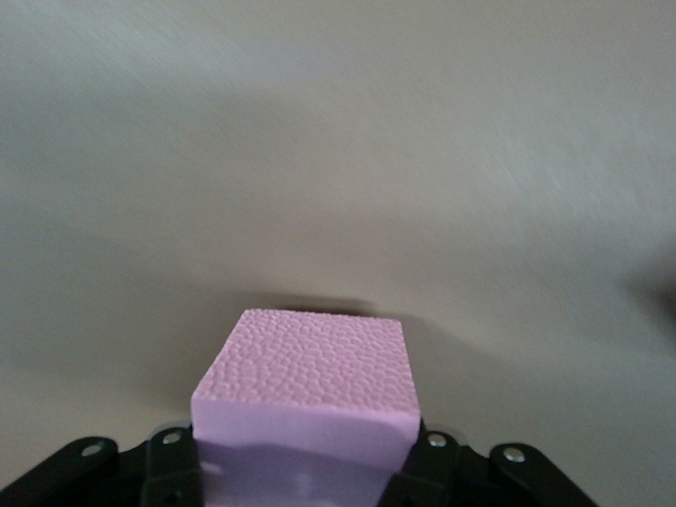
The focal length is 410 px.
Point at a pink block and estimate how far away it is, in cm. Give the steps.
Location: (318, 385)
Endpoints: (206, 373), (416, 398)
Span in the image = √((416 − 206)² + (398 − 373)²) = 211 px
Physical span ≈ 6.0 cm
Depth = focal length × physical span ÷ span in the image = 410 × 6.0 ÷ 211 = 11.7 cm
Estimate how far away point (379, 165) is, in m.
0.16
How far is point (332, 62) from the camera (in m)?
0.15
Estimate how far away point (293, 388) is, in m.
0.11
